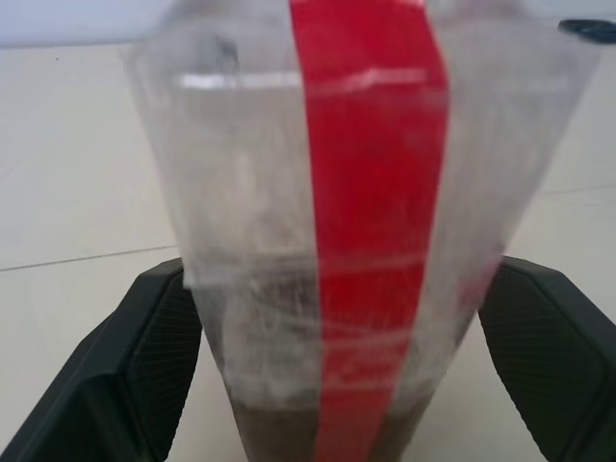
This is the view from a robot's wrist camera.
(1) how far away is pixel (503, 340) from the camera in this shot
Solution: 8 cm
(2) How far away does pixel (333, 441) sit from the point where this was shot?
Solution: 7 cm
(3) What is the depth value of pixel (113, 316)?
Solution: 7 cm
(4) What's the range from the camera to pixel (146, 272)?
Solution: 8 cm
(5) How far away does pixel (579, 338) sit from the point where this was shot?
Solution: 6 cm
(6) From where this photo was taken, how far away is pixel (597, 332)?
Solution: 6 cm
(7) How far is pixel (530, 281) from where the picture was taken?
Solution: 7 cm
